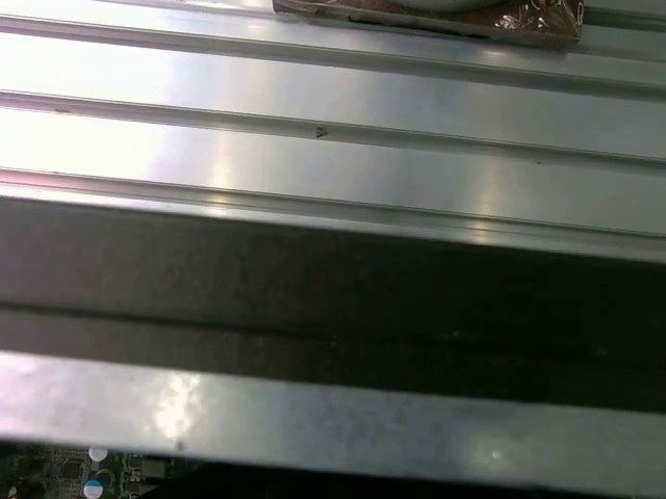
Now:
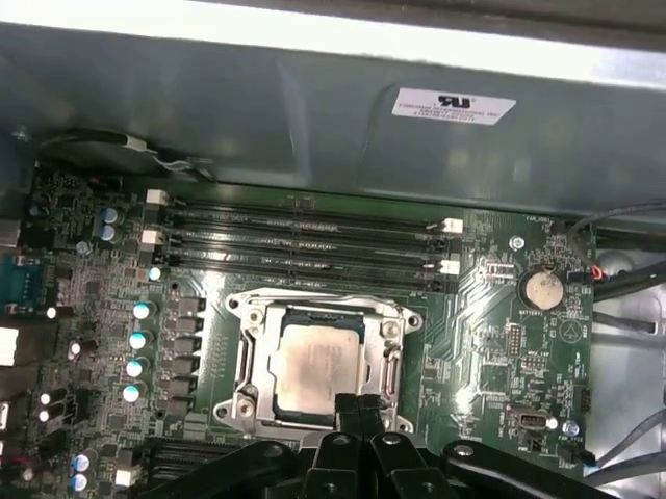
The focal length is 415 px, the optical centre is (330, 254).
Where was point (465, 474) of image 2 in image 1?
on the gripper
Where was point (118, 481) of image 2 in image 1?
out of view
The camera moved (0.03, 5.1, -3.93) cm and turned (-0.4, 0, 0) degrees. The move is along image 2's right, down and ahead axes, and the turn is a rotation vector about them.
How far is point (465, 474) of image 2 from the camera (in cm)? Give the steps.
Same point in image 1: it moves with the camera, so can't triangulate
Depth by eye ≈ 10.3 cm
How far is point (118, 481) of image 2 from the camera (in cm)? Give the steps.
Same point in image 1: out of view, so can't triangulate
Depth by eye ≈ 19.1 cm
